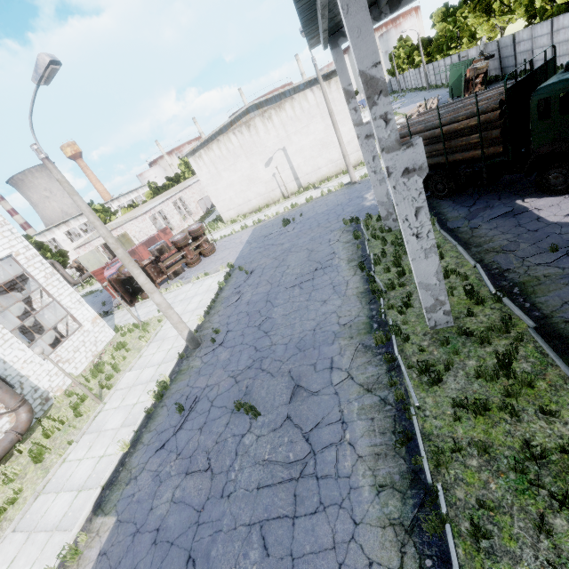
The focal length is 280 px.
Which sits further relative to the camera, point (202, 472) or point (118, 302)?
point (118, 302)

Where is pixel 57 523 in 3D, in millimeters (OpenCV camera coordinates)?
(-6444, 6771, 8070)

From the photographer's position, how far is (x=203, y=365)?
11305mm

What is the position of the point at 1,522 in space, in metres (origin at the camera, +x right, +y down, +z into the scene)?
(-9.05, 7.60, 9.09)

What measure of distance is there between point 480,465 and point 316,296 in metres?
7.63

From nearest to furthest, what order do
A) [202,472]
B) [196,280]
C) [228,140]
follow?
[202,472] < [196,280] < [228,140]

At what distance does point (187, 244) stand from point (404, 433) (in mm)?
21577

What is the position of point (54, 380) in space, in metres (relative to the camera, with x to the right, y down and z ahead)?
(-12.04, 5.01, 14.91)

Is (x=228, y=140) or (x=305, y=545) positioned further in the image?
(x=228, y=140)

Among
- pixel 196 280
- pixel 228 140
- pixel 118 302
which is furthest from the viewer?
pixel 228 140

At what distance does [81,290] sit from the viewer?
38.3 metres

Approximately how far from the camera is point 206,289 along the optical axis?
18.2 metres

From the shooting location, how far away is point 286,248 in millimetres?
17844

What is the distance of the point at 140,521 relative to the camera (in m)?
6.99

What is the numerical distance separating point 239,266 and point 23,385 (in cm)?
1210

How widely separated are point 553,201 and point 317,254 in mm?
9314

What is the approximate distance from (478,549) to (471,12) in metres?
52.5

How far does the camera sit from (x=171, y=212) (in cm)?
3988

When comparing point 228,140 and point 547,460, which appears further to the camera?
point 228,140

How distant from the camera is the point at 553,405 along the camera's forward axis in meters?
5.24

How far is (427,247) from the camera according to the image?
6598 mm

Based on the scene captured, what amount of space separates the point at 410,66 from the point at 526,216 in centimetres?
8444

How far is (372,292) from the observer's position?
33.2ft
